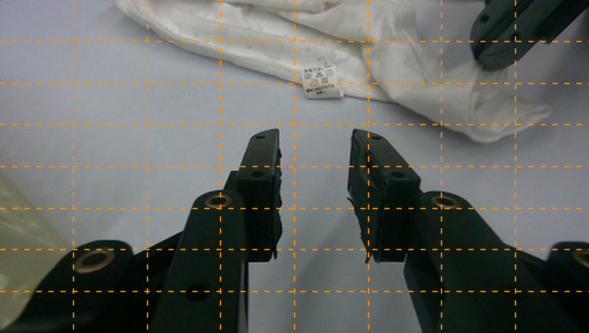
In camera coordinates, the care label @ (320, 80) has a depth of 177 millimetres.
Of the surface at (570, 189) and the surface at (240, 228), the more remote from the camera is the surface at (570, 189).
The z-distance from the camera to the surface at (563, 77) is 160 millimetres.
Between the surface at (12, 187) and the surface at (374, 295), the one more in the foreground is the surface at (374, 295).
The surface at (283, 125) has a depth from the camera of 169 millimetres.
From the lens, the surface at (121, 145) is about 177 millimetres away.
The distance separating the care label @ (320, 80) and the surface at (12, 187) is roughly 184 millimetres.
